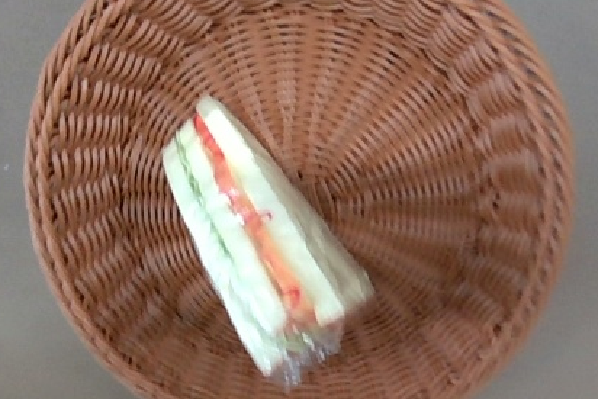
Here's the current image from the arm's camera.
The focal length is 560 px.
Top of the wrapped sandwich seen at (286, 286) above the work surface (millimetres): 125
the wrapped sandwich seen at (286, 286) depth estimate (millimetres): 250
